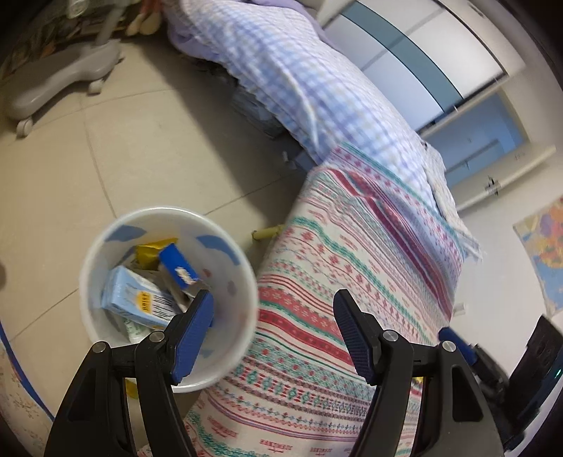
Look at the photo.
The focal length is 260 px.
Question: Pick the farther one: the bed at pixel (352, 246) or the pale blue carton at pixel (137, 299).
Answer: The bed, it's more distant.

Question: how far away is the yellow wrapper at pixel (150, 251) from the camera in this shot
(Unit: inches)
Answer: The yellow wrapper at pixel (150, 251) sits about 9.4 inches away.

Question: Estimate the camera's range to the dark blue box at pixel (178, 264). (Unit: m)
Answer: I'd estimate 0.227 metres.

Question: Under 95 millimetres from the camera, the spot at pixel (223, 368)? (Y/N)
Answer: N

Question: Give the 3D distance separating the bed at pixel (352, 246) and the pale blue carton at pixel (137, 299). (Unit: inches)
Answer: Straight line: 12.4 inches.

